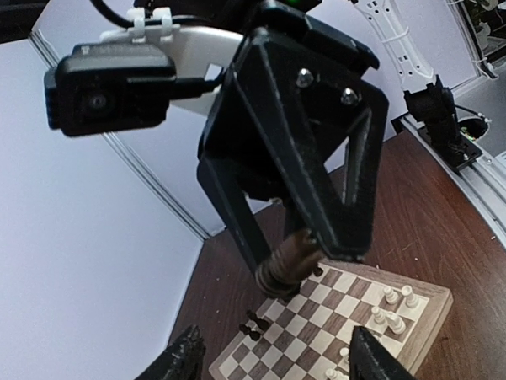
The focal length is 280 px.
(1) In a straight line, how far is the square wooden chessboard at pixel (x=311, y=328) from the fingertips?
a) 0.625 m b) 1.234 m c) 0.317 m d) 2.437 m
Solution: c)
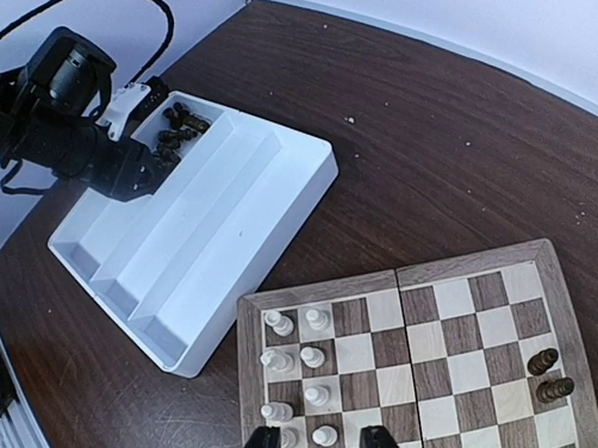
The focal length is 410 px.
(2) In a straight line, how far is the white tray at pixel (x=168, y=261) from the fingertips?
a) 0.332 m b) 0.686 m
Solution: a)
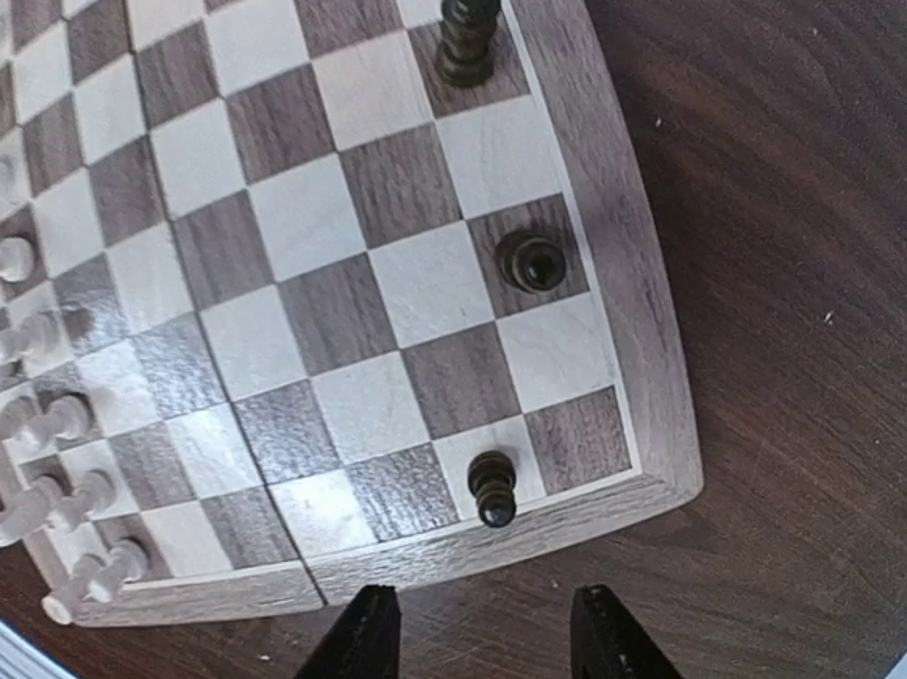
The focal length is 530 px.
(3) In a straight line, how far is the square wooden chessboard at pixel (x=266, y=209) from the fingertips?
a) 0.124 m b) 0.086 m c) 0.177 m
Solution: a)
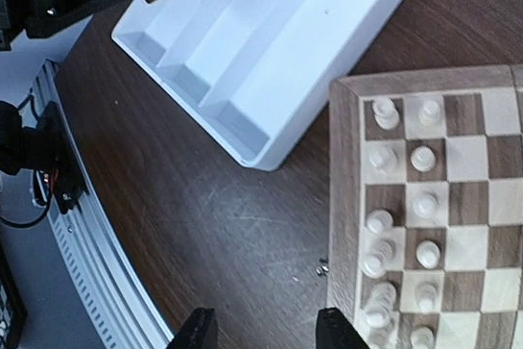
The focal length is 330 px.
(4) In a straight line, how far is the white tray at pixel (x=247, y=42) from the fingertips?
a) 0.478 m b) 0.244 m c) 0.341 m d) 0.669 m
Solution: b)
